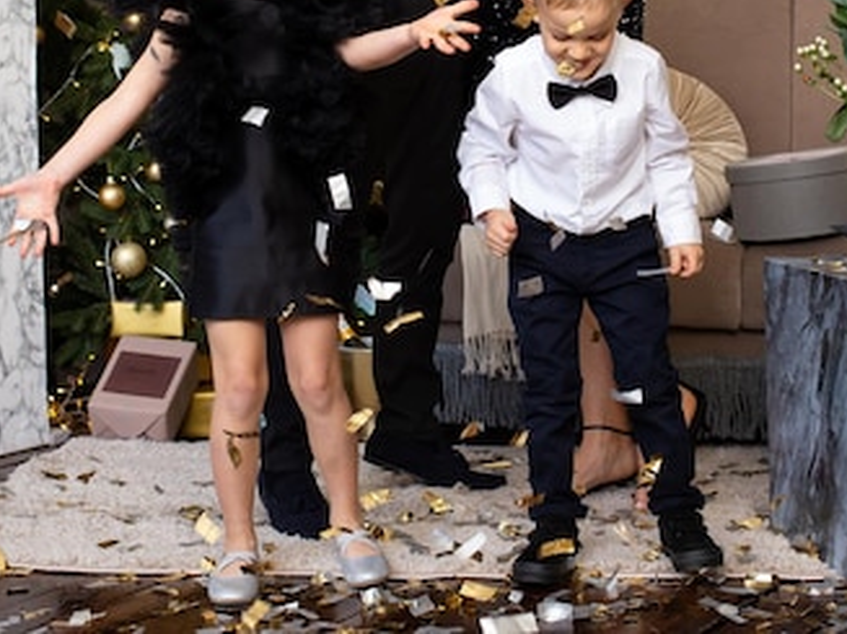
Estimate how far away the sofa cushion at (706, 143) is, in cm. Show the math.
Endpoints: (675, 69), (712, 219)
Physical span ≈ 34.7 cm
Apparent span = √((712 − 675)² + (219 − 69)²) = 154 px
Focal length ≈ 1750 px
Distance from the camera = focal length × physical span ÷ apparent span = 1750 × 34.7 ÷ 154 = 394.3 cm
